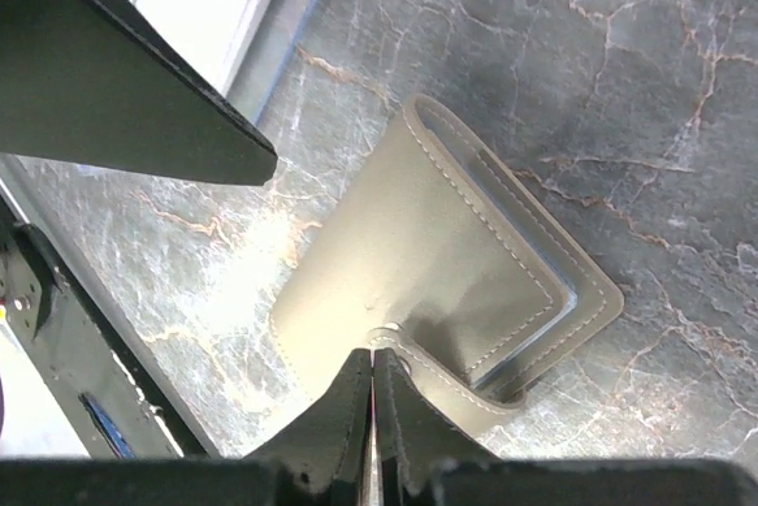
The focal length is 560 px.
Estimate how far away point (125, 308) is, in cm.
32.3
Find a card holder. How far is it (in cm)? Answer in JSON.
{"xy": [444, 259], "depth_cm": 15.2}
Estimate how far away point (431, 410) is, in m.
0.098
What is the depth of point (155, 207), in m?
0.274
